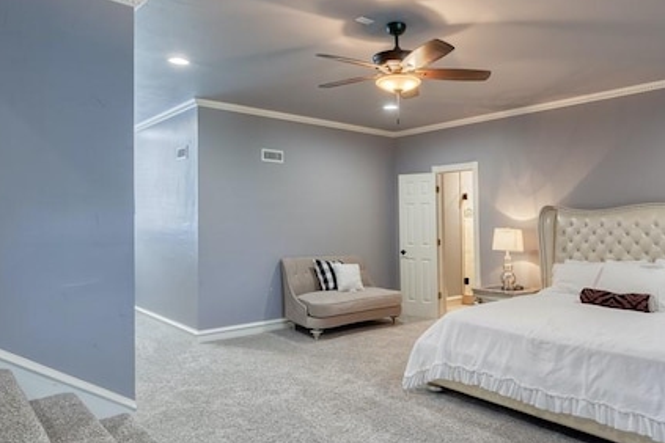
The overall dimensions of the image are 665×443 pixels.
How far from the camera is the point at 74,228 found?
291 cm

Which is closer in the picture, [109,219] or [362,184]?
[109,219]

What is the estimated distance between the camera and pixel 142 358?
16.6 feet

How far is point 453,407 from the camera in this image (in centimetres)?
341

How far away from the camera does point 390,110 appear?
19.1ft

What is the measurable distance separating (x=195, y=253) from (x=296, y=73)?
8.03 ft

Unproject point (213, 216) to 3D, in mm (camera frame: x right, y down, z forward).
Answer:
(-1368, -60, 5708)

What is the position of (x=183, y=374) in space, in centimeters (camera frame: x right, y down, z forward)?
(-134, 141, 445)

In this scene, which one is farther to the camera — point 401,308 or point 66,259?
point 401,308

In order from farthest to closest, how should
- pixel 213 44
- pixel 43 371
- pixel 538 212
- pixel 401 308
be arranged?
pixel 401 308
pixel 538 212
pixel 213 44
pixel 43 371

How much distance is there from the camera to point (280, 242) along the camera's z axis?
20.3 ft

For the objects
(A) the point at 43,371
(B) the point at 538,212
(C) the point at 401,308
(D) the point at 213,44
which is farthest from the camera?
(C) the point at 401,308

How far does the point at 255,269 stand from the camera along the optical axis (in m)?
5.97

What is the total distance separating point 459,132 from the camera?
634 cm

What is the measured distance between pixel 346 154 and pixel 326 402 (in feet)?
13.1

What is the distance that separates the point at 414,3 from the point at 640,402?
8.98 feet

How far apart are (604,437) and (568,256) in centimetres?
262

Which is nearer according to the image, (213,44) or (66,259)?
(66,259)

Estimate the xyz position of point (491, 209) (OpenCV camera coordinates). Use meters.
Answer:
(2.10, -0.16, 5.92)

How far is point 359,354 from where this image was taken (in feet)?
15.9

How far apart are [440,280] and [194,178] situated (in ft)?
11.7

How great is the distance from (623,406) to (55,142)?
3.59 m

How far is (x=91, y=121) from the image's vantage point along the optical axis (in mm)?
2994
